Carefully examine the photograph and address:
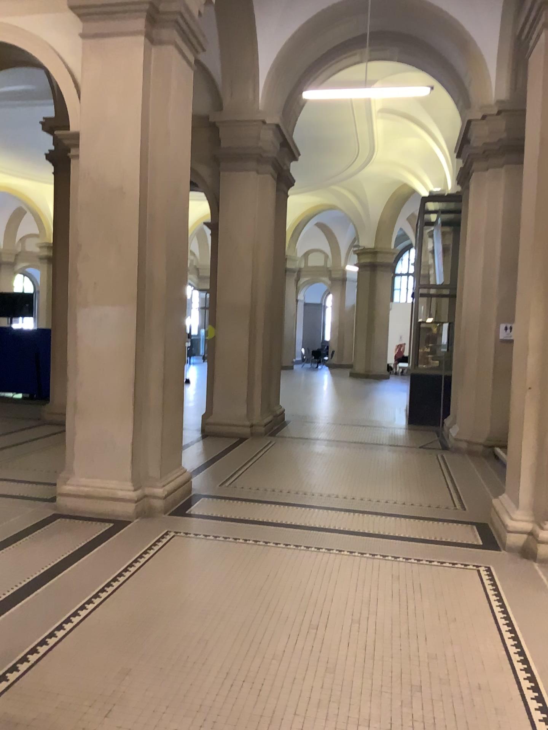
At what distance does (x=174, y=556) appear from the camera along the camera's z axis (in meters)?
4.15

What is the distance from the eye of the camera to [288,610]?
11.2 feet

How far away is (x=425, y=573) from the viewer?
13.3ft

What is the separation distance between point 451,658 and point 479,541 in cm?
186

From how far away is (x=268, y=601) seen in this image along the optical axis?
3.52 metres

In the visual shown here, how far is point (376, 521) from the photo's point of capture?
4941mm

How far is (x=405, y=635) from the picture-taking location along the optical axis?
3.19m

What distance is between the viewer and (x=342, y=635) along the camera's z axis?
10.4 ft

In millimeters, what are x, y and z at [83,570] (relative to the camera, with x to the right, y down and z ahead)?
(-1203, 1350, 3842)

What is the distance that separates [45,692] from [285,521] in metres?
2.55

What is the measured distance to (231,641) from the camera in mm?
3062

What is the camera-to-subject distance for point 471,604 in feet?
11.8

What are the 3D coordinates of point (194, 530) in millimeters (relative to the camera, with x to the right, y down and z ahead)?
(-604, 1330, 4656)

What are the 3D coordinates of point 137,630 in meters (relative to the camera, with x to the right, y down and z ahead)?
(-0.70, 1.41, 3.14)
